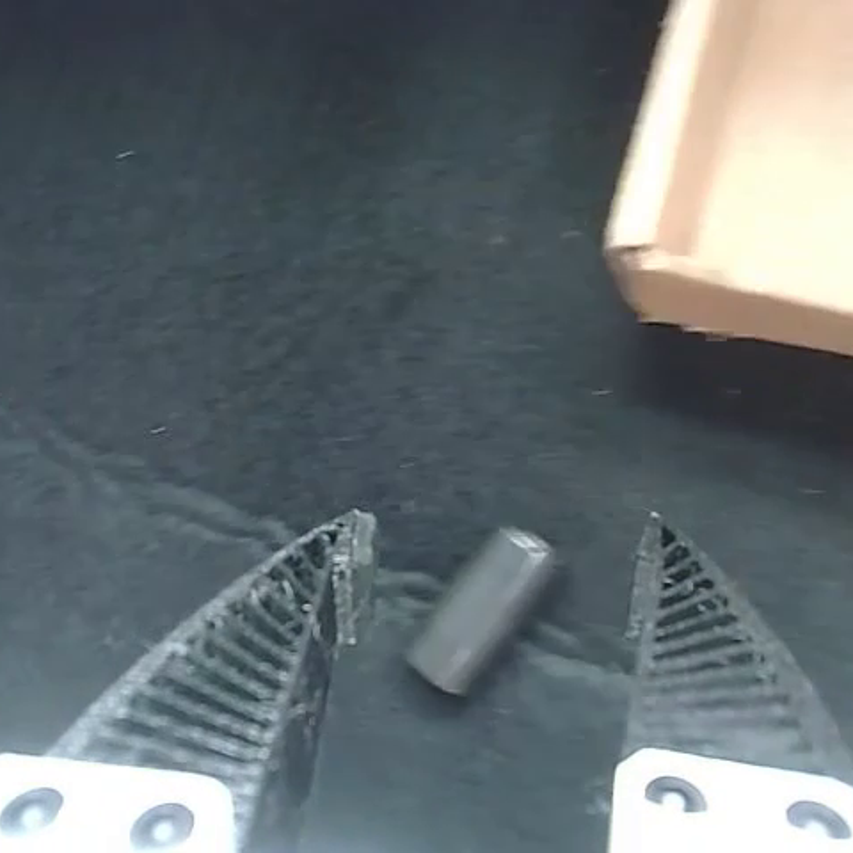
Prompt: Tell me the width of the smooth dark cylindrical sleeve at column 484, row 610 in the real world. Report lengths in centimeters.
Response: 1.6 cm

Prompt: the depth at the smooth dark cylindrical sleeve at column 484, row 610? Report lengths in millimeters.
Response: 178 mm

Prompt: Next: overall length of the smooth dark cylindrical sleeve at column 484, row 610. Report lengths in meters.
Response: 0.042 m

